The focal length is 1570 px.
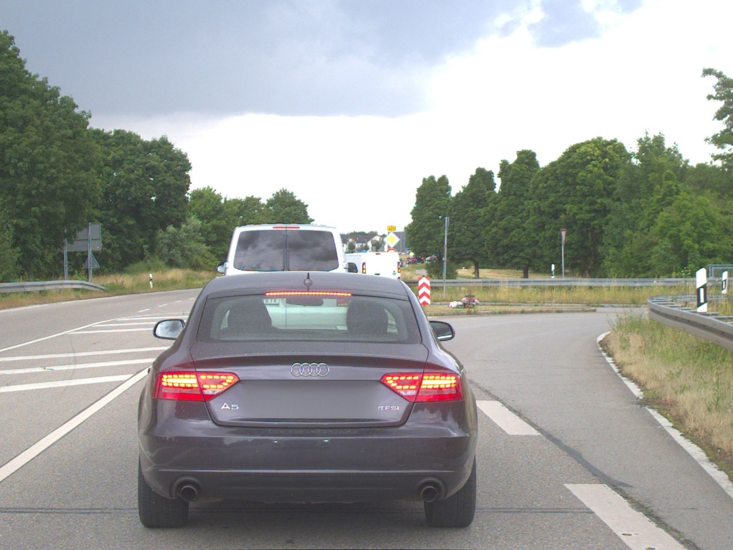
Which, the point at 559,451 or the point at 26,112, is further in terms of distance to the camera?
the point at 26,112

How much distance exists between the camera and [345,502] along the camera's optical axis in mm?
7622

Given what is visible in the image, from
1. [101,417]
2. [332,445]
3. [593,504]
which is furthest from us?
[101,417]

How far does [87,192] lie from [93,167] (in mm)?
1404

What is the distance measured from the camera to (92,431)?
44.0ft

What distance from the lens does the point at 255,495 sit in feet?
25.0

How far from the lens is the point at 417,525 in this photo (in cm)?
811

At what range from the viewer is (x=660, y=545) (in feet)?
27.2

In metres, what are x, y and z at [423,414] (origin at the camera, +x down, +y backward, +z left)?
(0.67, -7.65, -0.28)

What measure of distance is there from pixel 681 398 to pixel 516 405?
164cm

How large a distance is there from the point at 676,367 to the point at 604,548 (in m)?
11.2

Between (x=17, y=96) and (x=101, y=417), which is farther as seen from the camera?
(x=17, y=96)

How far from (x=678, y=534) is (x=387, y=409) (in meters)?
2.07

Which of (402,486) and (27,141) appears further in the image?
(27,141)

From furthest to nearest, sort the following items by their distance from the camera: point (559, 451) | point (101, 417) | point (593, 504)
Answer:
point (101, 417), point (559, 451), point (593, 504)

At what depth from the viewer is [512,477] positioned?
422 inches

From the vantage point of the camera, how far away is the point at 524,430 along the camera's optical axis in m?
13.6

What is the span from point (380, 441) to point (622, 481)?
3.45 m

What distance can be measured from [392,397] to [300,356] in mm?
490

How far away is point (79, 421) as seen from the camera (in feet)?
46.1

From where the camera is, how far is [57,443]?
1248 centimetres

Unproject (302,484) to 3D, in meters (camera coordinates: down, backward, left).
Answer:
(1.02, -7.67, 0.31)

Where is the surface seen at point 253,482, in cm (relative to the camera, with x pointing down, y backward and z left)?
(99, -754, 54)
